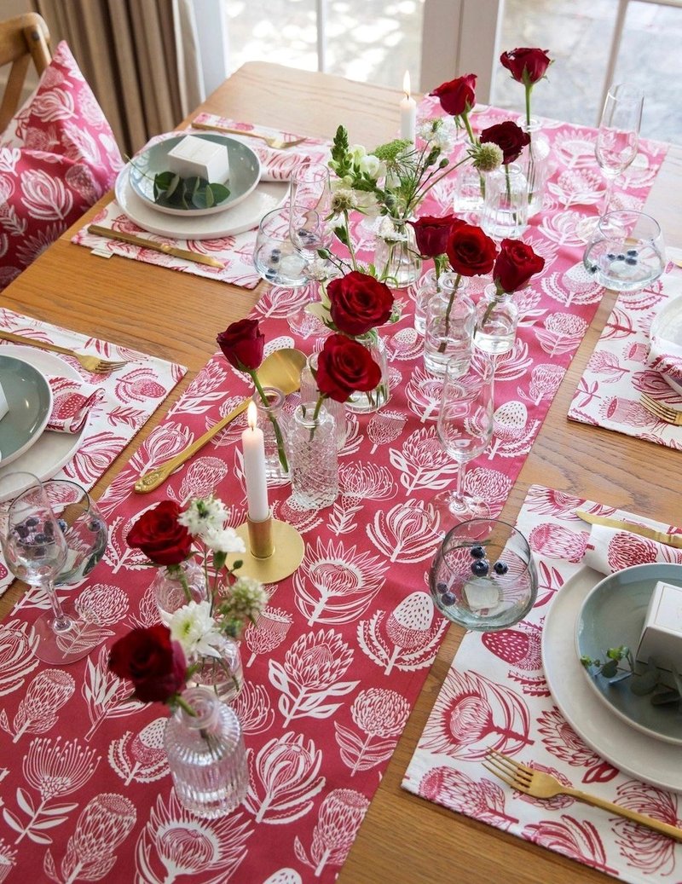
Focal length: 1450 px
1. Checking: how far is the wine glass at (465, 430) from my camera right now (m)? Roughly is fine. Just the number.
1.85
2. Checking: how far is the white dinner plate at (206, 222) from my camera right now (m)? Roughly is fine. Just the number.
2.28
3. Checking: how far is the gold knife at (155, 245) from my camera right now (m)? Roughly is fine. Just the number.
2.24
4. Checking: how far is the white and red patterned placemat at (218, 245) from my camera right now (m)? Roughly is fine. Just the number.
2.25
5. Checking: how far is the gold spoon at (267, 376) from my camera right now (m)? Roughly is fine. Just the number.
2.02
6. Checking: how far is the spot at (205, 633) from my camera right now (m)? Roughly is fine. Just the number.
1.53
